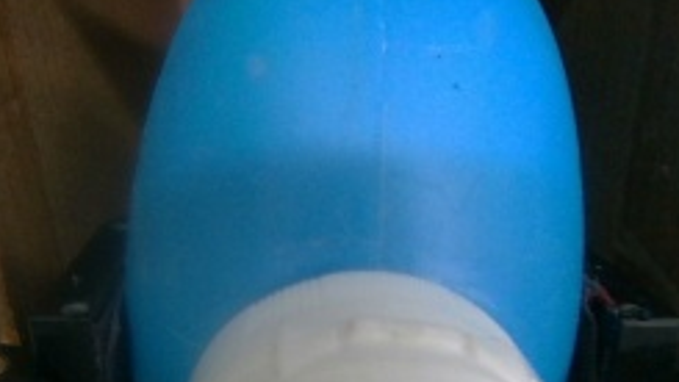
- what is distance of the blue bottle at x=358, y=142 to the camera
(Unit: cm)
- 6.6 centimeters.
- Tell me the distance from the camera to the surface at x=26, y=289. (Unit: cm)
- 6.6 centimeters.
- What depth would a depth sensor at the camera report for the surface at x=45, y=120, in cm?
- 7.5 centimeters.
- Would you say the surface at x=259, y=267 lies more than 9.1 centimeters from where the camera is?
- No.
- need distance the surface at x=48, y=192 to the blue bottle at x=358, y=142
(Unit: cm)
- 4.1 centimeters.
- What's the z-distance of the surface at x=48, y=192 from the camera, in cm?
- 7.4 centimeters.
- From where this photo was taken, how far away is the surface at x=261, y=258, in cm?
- 6.7 centimeters.
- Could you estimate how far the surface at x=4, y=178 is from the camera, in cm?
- 6.2 centimeters.
